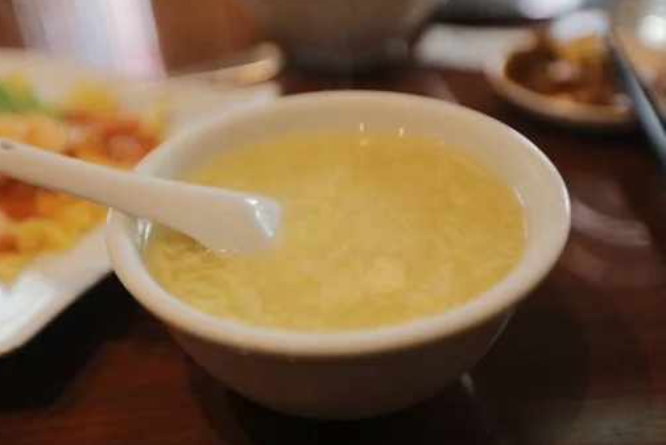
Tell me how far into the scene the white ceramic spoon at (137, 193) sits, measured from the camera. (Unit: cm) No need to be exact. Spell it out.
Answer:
thirty-three centimetres
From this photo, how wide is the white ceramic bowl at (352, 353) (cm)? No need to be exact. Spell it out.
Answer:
eleven centimetres
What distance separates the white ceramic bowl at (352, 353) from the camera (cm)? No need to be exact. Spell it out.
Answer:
twenty-eight centimetres
